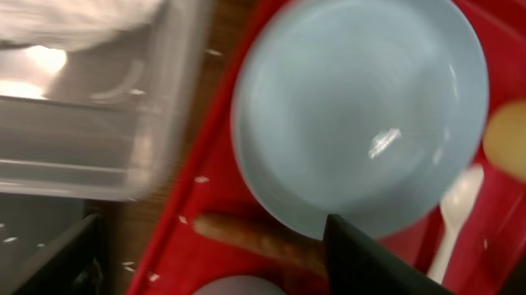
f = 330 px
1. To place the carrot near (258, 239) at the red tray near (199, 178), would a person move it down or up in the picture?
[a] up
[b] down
a
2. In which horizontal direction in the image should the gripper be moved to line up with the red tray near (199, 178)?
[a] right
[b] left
b
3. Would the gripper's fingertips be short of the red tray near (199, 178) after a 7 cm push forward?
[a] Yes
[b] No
a
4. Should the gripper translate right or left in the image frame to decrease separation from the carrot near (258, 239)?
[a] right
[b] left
a
